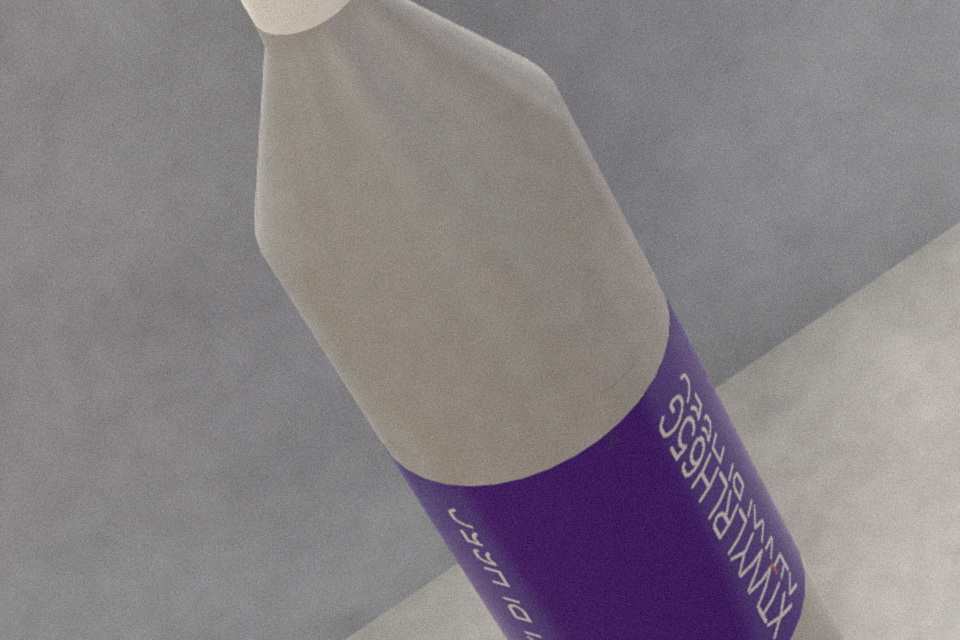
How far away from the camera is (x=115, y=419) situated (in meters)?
0.984

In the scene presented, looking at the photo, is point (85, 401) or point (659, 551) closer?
point (659, 551)

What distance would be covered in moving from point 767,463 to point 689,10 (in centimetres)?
15.4

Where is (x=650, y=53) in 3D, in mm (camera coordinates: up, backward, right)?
(82, -998, 52)

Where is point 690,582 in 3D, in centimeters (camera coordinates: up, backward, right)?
(-7.3, -90.2, 5.9)

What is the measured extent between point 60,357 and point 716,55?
0.224 metres

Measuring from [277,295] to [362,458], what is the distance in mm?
74

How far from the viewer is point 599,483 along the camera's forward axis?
34.17 inches

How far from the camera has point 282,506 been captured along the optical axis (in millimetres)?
1029

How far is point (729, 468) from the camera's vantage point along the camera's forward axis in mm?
906

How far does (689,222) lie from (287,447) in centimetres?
14.8

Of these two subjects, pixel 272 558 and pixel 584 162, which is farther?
pixel 272 558

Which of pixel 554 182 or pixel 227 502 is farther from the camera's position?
pixel 227 502

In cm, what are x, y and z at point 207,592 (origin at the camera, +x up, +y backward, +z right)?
(-8.7, -103.5, -8.7)

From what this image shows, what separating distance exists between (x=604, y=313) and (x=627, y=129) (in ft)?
0.571

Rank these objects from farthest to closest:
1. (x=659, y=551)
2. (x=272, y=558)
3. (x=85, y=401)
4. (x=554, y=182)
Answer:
1. (x=272, y=558)
2. (x=85, y=401)
3. (x=659, y=551)
4. (x=554, y=182)

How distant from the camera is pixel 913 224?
108.1cm

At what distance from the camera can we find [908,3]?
3.381 feet

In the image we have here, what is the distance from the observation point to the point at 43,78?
912 millimetres

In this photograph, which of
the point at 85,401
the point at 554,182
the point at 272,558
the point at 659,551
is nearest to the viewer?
the point at 554,182

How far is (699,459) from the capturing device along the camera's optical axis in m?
0.890

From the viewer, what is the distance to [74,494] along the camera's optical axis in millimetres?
992

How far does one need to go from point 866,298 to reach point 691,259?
0.071m
